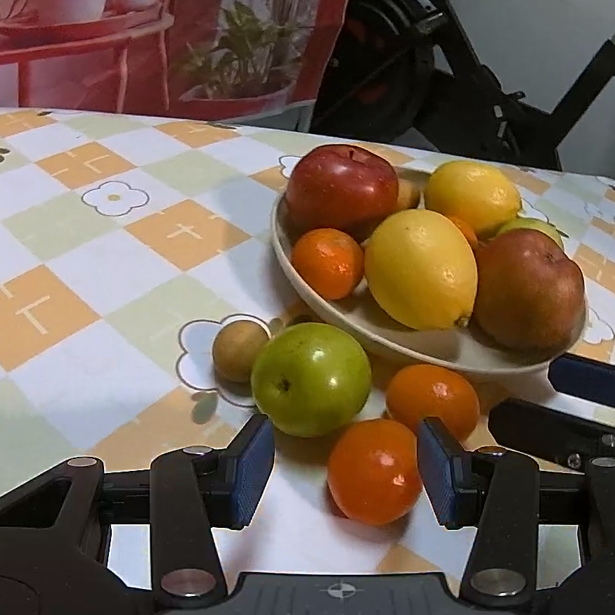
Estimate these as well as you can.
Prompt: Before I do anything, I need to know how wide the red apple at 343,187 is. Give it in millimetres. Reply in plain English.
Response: Roughly 63mm.

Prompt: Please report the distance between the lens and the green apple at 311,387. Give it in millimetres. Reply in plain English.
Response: 186mm.

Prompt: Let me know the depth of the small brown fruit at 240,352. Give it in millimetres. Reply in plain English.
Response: I'd estimate 211mm.

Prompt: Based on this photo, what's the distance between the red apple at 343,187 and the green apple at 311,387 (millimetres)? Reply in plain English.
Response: They're about 123mm apart.

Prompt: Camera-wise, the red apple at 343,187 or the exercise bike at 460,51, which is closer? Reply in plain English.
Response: The red apple, it seems.

